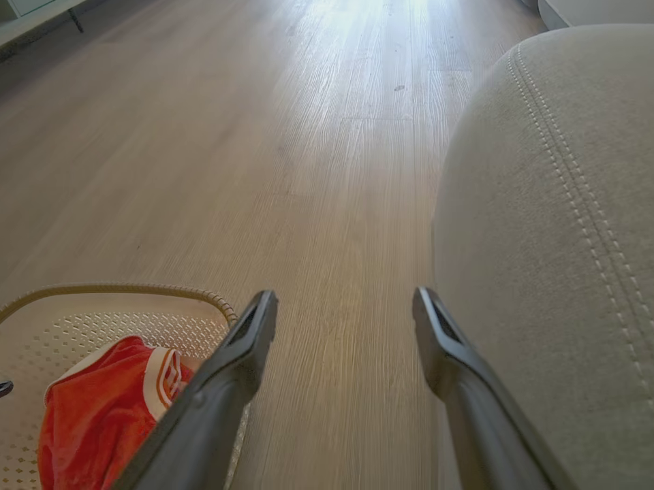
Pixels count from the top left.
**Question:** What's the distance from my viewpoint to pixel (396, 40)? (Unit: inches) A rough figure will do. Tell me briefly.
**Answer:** In this image, the depth of pixel (396, 40) is roughly 46 in.

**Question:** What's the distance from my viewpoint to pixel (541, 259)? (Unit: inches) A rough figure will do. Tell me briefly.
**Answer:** In this image, the depth of pixel (541, 259) is roughly 7 in.

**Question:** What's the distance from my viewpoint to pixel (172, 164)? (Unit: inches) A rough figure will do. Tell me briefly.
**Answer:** In this image, the depth of pixel (172, 164) is roughly 32 in.

